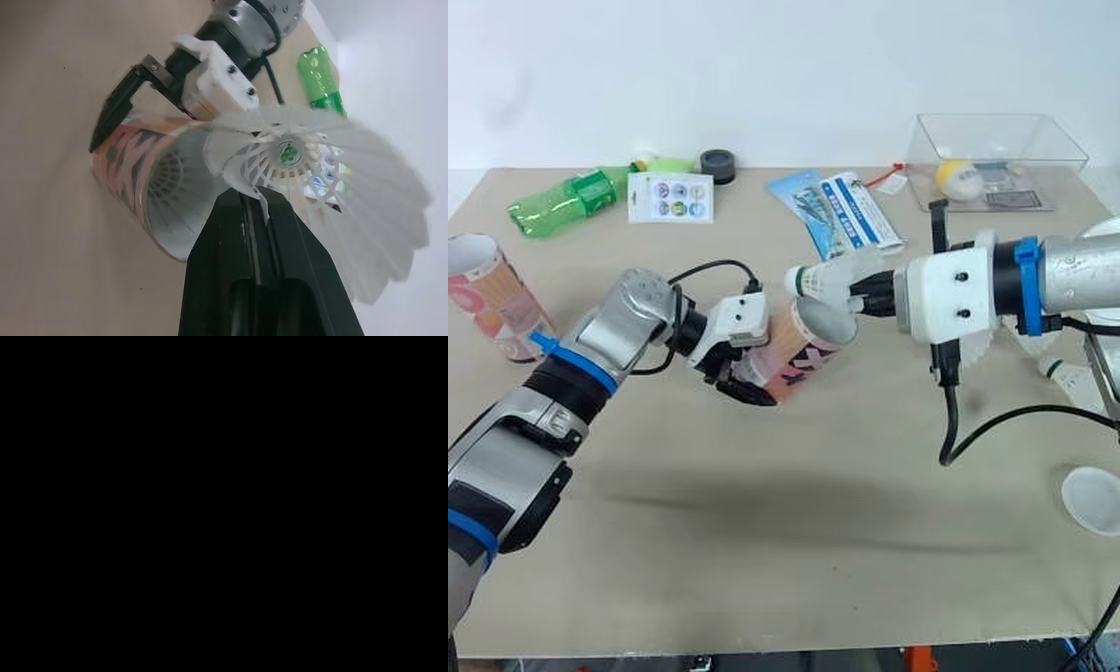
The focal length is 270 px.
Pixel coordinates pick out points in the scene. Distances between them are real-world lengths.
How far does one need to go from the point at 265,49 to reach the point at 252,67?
18mm

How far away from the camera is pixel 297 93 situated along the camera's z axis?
55.4 centimetres

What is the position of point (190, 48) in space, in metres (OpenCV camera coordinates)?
(-0.022, -0.076, 0.176)

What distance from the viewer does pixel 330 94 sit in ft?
1.875

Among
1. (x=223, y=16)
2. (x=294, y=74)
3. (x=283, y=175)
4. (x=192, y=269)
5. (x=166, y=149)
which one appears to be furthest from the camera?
(x=294, y=74)

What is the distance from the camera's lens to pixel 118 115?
0.196 metres

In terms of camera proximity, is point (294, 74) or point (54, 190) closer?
point (54, 190)

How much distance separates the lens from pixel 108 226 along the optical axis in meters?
0.229

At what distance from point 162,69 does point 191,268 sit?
0.529 ft

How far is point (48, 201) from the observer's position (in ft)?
0.655

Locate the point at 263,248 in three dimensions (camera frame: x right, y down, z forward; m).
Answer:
(0.009, 0.018, 0.063)

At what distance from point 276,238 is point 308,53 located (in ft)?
1.914

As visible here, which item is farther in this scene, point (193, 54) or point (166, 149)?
point (193, 54)

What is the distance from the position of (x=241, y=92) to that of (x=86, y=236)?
0.536 ft

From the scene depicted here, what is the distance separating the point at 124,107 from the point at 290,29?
14.2 centimetres

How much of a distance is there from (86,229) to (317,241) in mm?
200

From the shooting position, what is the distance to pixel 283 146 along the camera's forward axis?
0.510 ft

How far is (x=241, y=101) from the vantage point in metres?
0.152

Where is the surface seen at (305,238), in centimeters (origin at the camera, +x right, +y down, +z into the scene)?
(2.0, 1.7, 6.7)

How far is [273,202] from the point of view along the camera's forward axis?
0.076m

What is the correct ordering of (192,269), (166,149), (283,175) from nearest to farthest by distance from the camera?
(192,269) → (166,149) → (283,175)

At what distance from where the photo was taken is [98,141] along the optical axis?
0.200 metres

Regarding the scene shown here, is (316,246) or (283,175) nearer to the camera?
(316,246)
